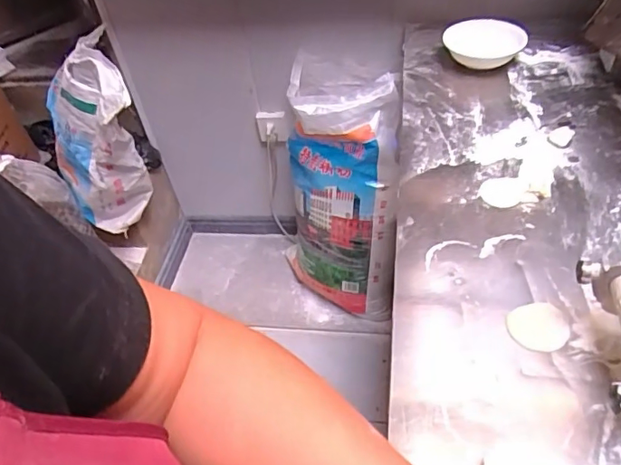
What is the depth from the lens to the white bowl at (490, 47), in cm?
110.1
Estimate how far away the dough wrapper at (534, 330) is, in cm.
66.2
